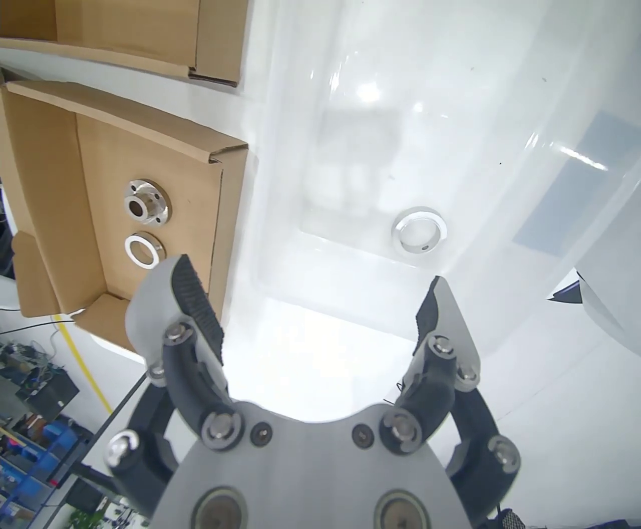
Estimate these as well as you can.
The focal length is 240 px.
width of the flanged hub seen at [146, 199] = 0.048 m
